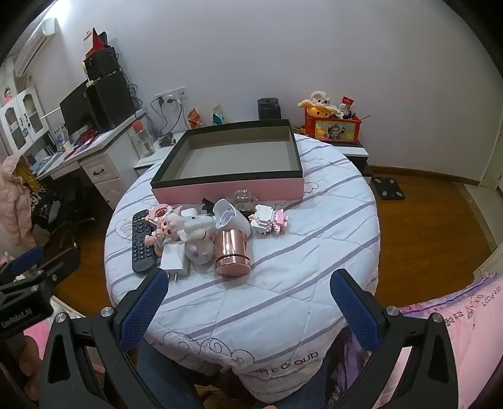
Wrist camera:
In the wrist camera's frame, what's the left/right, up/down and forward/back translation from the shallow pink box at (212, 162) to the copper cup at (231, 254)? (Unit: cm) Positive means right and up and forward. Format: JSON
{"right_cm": 6.4, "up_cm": -17.4, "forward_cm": -20.5}
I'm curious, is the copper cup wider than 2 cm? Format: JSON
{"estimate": true}
